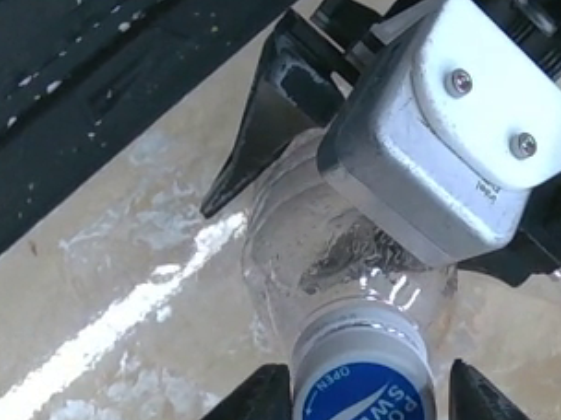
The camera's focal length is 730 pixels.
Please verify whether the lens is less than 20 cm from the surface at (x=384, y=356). Yep
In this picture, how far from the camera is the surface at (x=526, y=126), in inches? Somewhere near 6.1 in.
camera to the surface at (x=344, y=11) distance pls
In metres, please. Looks like 0.255 m.
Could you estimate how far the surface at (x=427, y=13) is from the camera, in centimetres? Approximately 16.1 cm.
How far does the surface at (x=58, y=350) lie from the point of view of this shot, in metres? Approximately 0.361 m.
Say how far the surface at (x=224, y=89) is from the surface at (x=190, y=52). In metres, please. I get 0.022 m.
